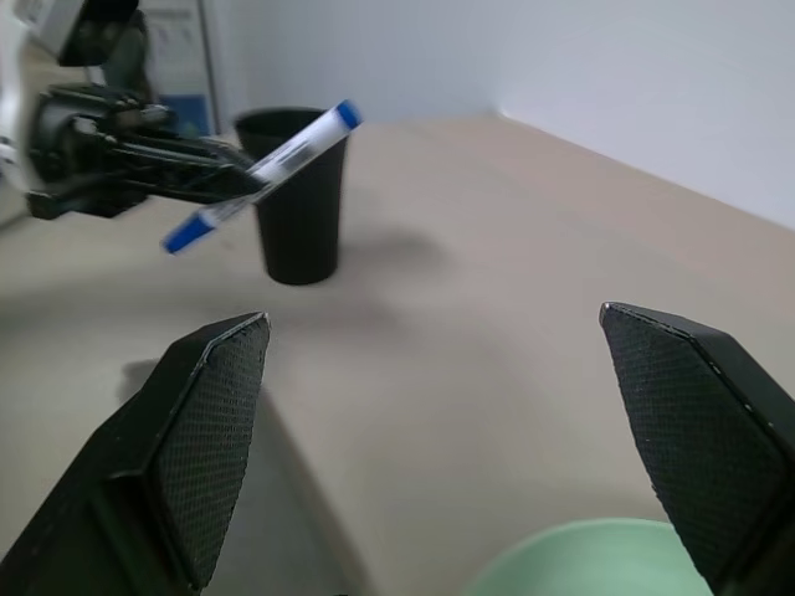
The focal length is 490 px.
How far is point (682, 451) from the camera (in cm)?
7.4
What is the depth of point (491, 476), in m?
0.244
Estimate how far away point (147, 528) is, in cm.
6.0
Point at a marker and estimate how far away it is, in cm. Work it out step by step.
Position in the image: (338, 123)
Edge pixels: (252, 168), (270, 193)
Size in pixels = sqrt((270 - 252)**2 + (193 - 168)**2) = 31 px
Physical size ~ 1.6 cm
Distance = focal length * physical size / size in pixels = 490 * 1.6 / 31 = 25.3 cm
